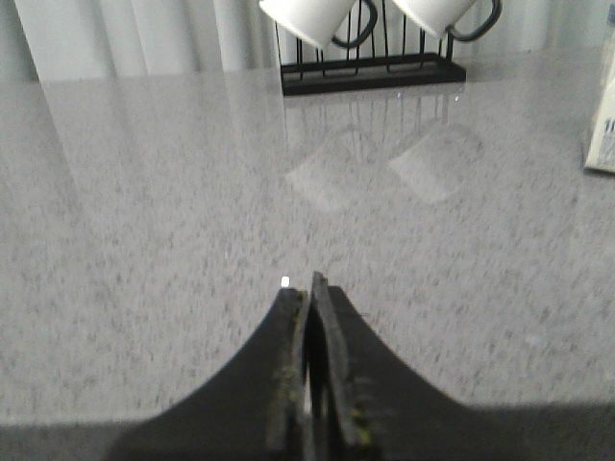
> Could you check which is nearer to the camera, the spot at pixel x=421, y=340 or the spot at pixel x=300, y=285?
Of the spot at pixel x=300, y=285 and the spot at pixel x=421, y=340, the one nearer the lens is the spot at pixel x=421, y=340.
> Work out how far the spot at pixel x=61, y=368 is from the camera's viewpoint.
Seen from the camera, the spot at pixel x=61, y=368 lies at a depth of 0.201 metres.
> what is distance between the spot at pixel x=88, y=282 and the spot at pixel x=214, y=194
Straight-line distance, the spot at pixel x=88, y=282 to the spot at pixel x=214, y=194: 0.115 metres.
> Need to know how much deeper the spot at pixel x=88, y=282 is than the spot at pixel x=82, y=405.
The camera's distance to the spot at pixel x=88, y=282 is greater than its distance to the spot at pixel x=82, y=405 by 0.072 metres.
> How far from the camera would you say the spot at pixel x=214, y=194 is?
Relative to the camera, the spot at pixel x=214, y=194 sits at a depth of 0.346 metres.
> From this vantage point, how far off is the spot at pixel x=387, y=388?
Seen from the camera, the spot at pixel x=387, y=388 lies at a depth of 0.072 metres.
> Estimate the real-world distance between the spot at pixel x=300, y=285 and the spot at pixel x=61, y=368.
Measured in 3D, the distance from the spot at pixel x=300, y=285 to the spot at pixel x=61, y=368 is 0.112 metres.
